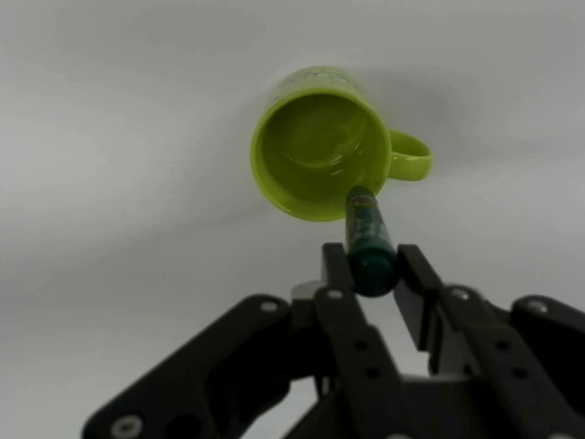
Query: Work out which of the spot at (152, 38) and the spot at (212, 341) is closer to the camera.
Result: spot at (212, 341)
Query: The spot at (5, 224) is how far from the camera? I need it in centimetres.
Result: 41.5
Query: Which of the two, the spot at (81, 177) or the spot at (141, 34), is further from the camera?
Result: spot at (81, 177)
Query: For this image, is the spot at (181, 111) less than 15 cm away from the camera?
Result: No
